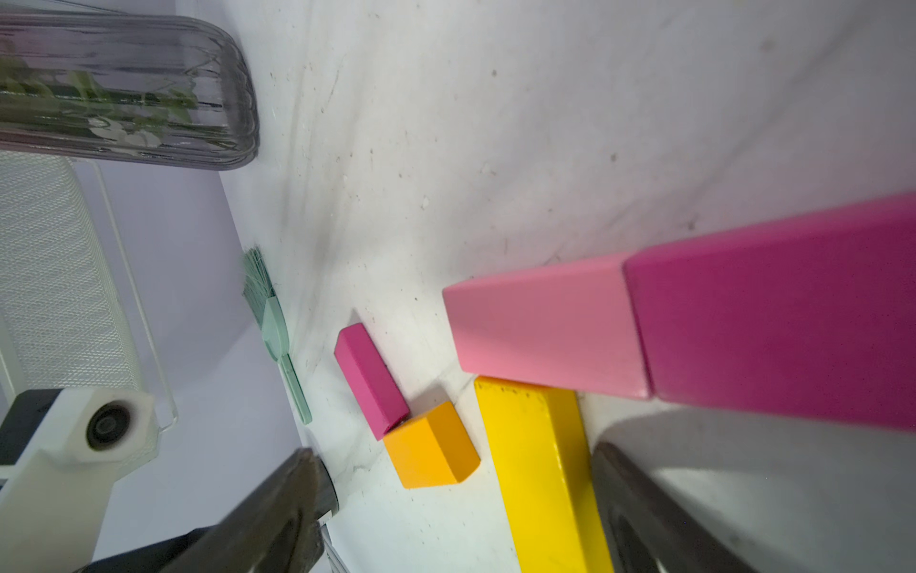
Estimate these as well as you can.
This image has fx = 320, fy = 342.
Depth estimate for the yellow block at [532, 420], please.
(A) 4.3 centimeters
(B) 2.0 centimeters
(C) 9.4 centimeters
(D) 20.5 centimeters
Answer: C
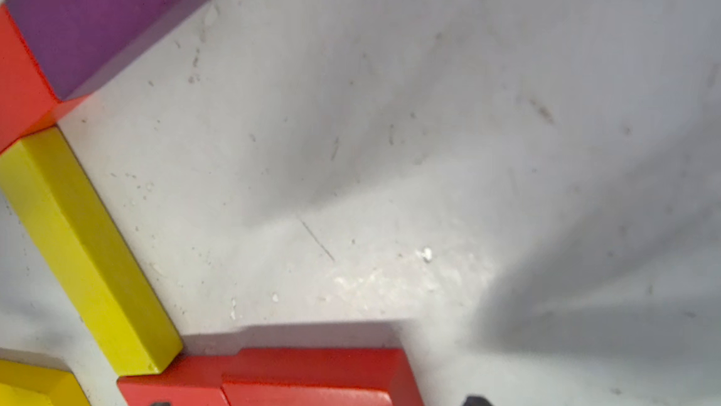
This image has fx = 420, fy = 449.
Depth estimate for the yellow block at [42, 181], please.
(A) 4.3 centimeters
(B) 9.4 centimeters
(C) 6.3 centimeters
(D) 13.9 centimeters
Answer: D
